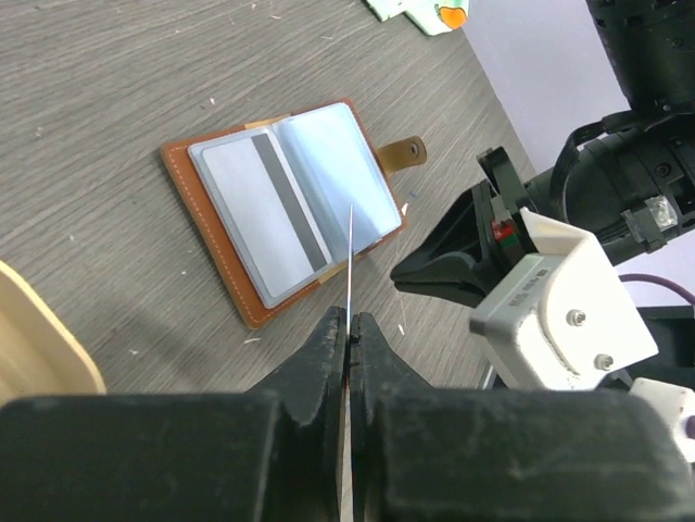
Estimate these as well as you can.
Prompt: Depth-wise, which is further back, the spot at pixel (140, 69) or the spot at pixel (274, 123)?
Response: The spot at pixel (274, 123).

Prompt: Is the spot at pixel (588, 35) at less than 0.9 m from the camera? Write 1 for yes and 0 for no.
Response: 1

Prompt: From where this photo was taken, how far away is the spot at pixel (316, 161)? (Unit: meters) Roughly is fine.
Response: 0.30 m.

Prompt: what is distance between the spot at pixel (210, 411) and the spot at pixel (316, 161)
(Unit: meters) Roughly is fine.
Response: 0.27 m.

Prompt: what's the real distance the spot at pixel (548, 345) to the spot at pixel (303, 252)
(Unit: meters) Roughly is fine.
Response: 0.16 m.

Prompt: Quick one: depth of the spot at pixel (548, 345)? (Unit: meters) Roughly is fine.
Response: 0.14 m.

